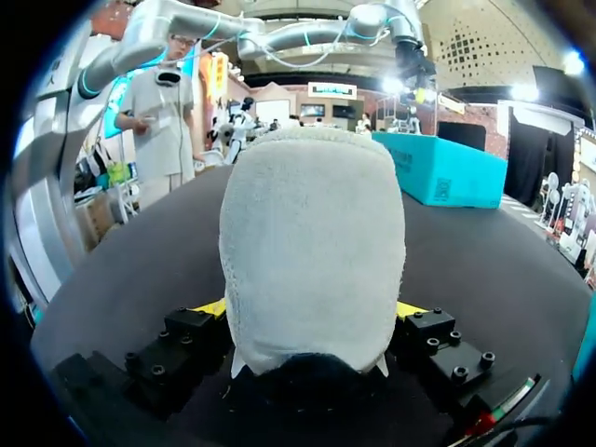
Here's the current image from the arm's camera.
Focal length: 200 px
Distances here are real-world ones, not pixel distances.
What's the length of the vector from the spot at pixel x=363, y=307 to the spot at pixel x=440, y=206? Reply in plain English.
The spot at pixel x=440, y=206 lies at a distance from the spot at pixel x=363, y=307 of about 40 centimetres.

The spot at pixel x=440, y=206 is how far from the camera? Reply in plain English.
The spot at pixel x=440, y=206 sits 35 centimetres from the camera.

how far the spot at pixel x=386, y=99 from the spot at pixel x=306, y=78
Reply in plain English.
A string stretched from the spot at pixel x=386, y=99 to the spot at pixel x=306, y=78 would measure 278 centimetres.

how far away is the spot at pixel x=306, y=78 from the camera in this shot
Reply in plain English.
The spot at pixel x=306, y=78 appears at a camera distance of 529 centimetres.

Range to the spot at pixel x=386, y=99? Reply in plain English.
The range from the camera to the spot at pixel x=386, y=99 is 490 centimetres.

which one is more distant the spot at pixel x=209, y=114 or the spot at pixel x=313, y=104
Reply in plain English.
As for the spot at pixel x=209, y=114 and the spot at pixel x=313, y=104, the farther away is the spot at pixel x=313, y=104.

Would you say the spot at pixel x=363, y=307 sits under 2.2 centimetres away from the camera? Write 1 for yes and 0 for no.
0

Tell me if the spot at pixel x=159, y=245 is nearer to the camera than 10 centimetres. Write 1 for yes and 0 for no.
0

